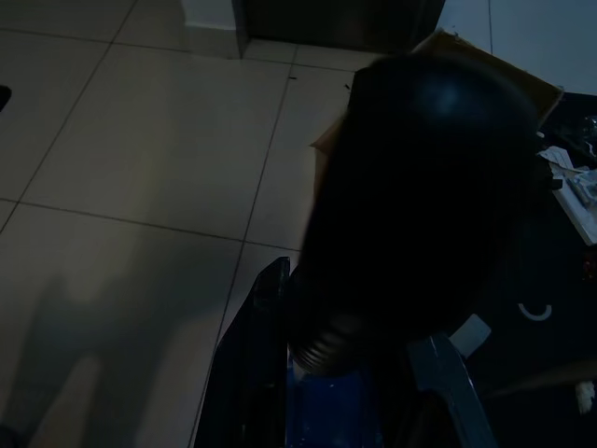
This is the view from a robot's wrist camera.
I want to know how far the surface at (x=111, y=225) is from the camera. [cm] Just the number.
83.4
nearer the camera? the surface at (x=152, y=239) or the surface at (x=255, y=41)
surface at (x=152, y=239)
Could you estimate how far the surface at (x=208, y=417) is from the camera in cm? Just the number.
6.3
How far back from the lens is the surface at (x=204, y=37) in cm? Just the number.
98.3
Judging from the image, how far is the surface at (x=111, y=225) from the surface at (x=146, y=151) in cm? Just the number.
19.8
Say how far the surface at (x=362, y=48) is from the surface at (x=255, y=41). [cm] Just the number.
30.2
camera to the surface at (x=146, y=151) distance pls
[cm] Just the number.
90.1
